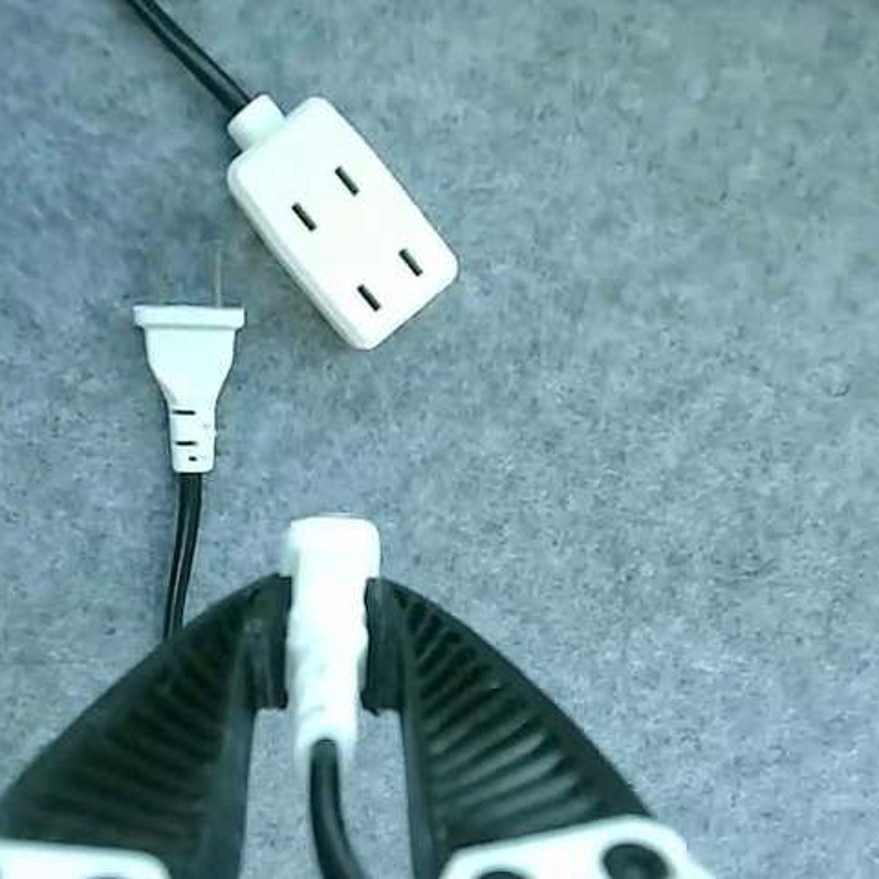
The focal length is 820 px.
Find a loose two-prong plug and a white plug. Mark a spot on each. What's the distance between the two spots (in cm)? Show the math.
Loose two-prong plug: at (189, 368), depth ≈ 18.8 cm
White plug: at (328, 561), depth ≈ 12.5 cm
Difference in the image plane ≈ 5.0 cm
Depth difference = 18.8 - 12.5 = 6.3 cm
Total distance = √(difference in the image plane² + depth difference²) = √(5.0² + 6.3²) = 8.0 cm
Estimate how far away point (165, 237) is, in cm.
19.1
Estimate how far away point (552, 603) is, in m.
0.230
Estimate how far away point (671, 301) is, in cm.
22.0
